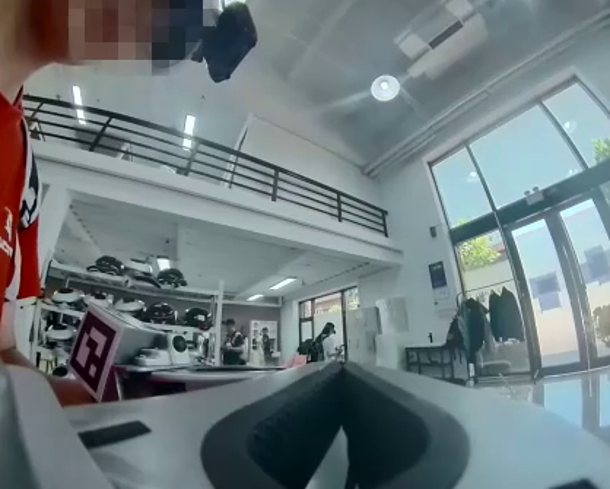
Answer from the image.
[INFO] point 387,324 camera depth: 3.83 m
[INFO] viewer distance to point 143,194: 2.57 m
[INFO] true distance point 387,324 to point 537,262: 2.84 m
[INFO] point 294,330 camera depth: 7.02 m
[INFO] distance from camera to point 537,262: 2.23 m
